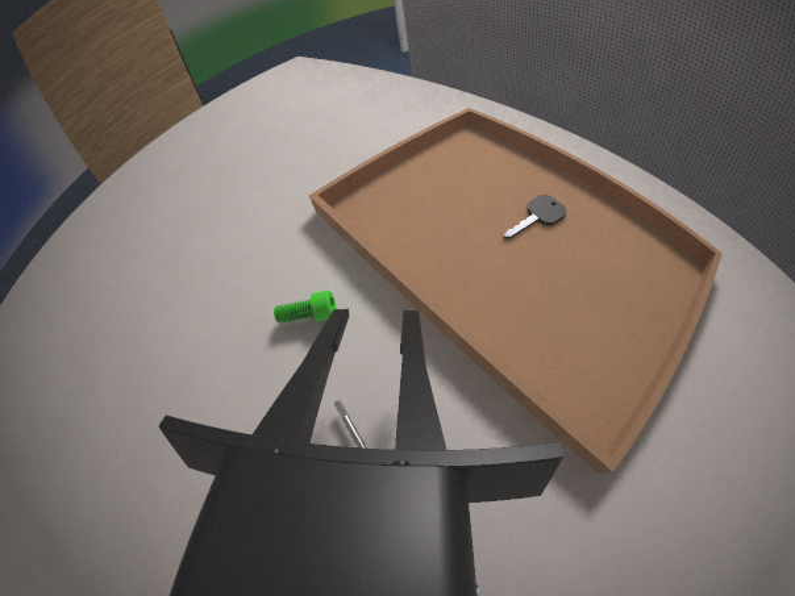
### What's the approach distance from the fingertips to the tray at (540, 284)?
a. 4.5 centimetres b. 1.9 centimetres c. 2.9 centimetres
a

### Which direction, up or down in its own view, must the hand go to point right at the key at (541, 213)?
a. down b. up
b

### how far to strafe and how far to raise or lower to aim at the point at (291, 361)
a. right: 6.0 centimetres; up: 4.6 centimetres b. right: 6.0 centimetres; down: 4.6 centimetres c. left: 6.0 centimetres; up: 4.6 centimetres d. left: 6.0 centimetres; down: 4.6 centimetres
d

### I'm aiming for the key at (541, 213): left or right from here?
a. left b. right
b

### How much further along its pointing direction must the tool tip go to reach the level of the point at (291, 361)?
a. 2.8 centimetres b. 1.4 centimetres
b

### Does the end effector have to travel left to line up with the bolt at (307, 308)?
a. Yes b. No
a

